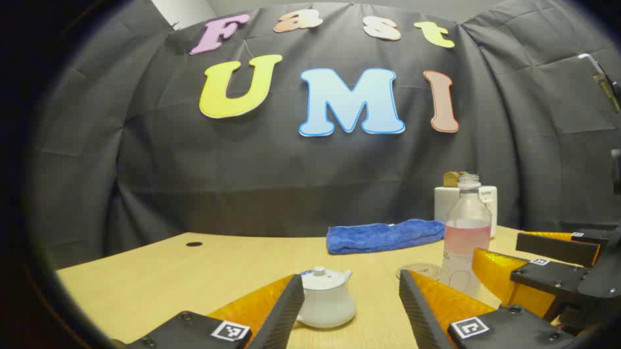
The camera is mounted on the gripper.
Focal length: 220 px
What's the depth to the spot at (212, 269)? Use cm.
32.2 cm.
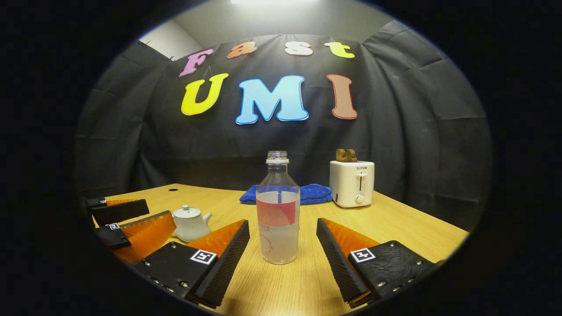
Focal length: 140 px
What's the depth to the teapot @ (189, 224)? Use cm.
19.8 cm.
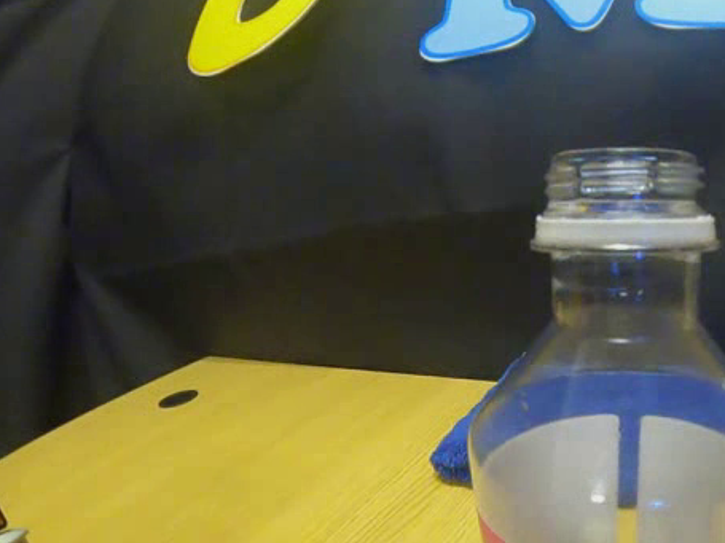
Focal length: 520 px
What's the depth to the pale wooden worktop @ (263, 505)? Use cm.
34.0 cm.
